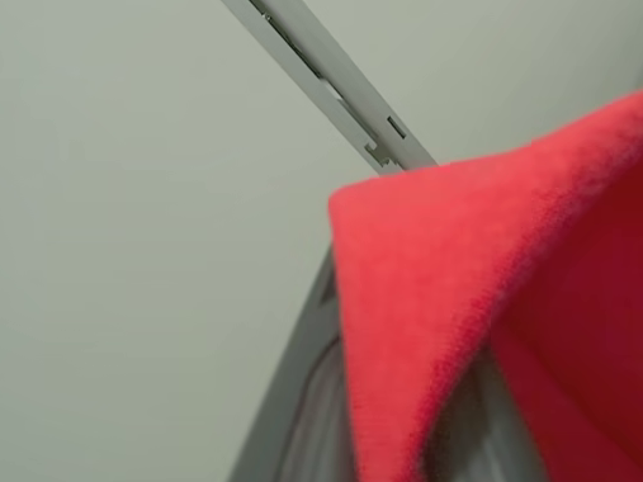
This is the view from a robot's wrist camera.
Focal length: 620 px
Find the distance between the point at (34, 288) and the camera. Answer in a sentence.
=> The point at (34, 288) has a depth from the camera of 545 millimetres.
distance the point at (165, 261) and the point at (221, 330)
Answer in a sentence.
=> The 3D distance between the point at (165, 261) and the point at (221, 330) comes to 88 millimetres.
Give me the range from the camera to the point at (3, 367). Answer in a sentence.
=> The point at (3, 367) is at a depth of 528 millimetres.
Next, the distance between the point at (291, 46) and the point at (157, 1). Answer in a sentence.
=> Taking depth into account, the point at (291, 46) and the point at (157, 1) are 162 millimetres apart.
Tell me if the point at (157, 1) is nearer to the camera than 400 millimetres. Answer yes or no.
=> No.
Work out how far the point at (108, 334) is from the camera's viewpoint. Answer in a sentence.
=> From the lens, the point at (108, 334) is about 574 millimetres away.
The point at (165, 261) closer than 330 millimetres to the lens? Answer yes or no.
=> No.
